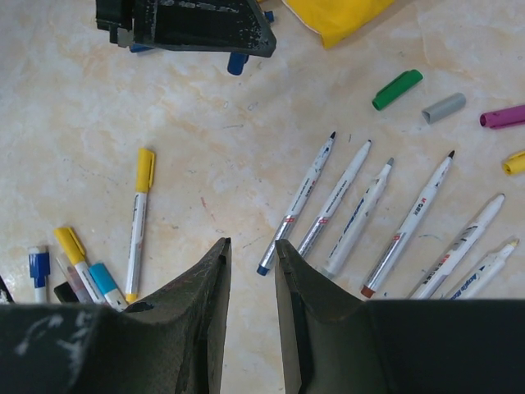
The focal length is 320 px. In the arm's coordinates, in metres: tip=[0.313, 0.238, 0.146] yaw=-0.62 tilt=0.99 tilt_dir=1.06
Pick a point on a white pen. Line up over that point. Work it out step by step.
White pen: at (267, 263)
Where the gripper would land: (281, 239)
Offset right in the image: about -0.012 m
Offset up in the image: about -0.020 m
Image right, in the arm's axes = (cos(yaw), sin(yaw)) = (cos(-0.62), sin(-0.62)) = (0.814, -0.581)
Image up, in the arm's axes = (-sin(yaw), cos(yaw)) = (0.581, 0.814)
Move = offset right * image right + offset up * image up = -0.012 * (0.814, -0.581) + (-0.020) * (0.581, 0.814) = (-0.021, -0.009) m
Target = tip + move = (0.313, 0.238) + (-0.021, -0.009) = (0.292, 0.229) m
Length of the move = sqrt((-0.021)^2 + (-0.009)^2) = 0.023 m
Lined up before moving (within 0.02 m)? 0.023 >= 0.02, so no
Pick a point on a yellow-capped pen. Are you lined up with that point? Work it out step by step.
Yellow-capped pen: at (146, 156)
Where the gripper would land: (281, 239)
Offset right in the image: about -0.124 m
Offset up in the image: about 0.076 m
Image right, in the arm's axes = (cos(yaw), sin(yaw)) = (cos(-0.62), sin(-0.62)) = (0.814, -0.581)
Image up, in the arm's axes = (-sin(yaw), cos(yaw)) = (0.581, 0.814)
Move = offset right * image right + offset up * image up = -0.124 * (0.814, -0.581) + 0.076 * (0.581, 0.814) = (-0.057, 0.134) m
Target = tip + move = (0.313, 0.238) + (-0.057, 0.134) = (0.256, 0.372) m
Length of the move = sqrt((-0.057)^2 + 0.134^2) = 0.146 m
Lined up (within 0.02 m)? 0.146 >= 0.02, so no
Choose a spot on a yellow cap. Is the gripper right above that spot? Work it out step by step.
Yellow cap: at (66, 237)
Where the gripper would land: (281, 239)
Offset right in the image: about -0.208 m
Offset up in the image: about 0.000 m
Image right, in the arm's axes = (cos(yaw), sin(yaw)) = (cos(-0.62), sin(-0.62)) = (0.814, -0.581)
Image up, in the arm's axes = (-sin(yaw), cos(yaw)) = (0.581, 0.814)
Move = offset right * image right + offset up * image up = -0.208 * (0.814, -0.581) + 0.000 * (0.581, 0.814) = (-0.169, 0.121) m
Target = tip + move = (0.313, 0.238) + (-0.169, 0.121) = (0.144, 0.359) m
Length of the move = sqrt((-0.169)^2 + 0.121^2) = 0.208 m
Lined up (within 0.02 m)? 0.208 >= 0.02, so no
